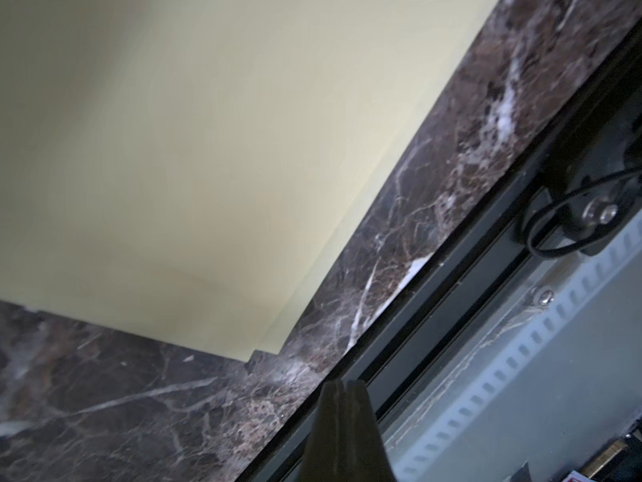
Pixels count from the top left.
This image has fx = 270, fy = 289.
As for the spot at pixel 185,366 and the spot at pixel 25,162, the farther away is the spot at pixel 185,366.
The distance from the camera to the spot at pixel 400,52 is 8.0 cm.
The spot at pixel 125,86 appears at a camera distance of 6.7 cm.
In this image, the depth of the spot at pixel 255,23 is roughly 6.9 cm.
From the lens, the spot at pixel 125,145 is about 7.2 cm away.
Along the camera's viewing axis, the spot at pixel 356,107 is 8.3 cm out.
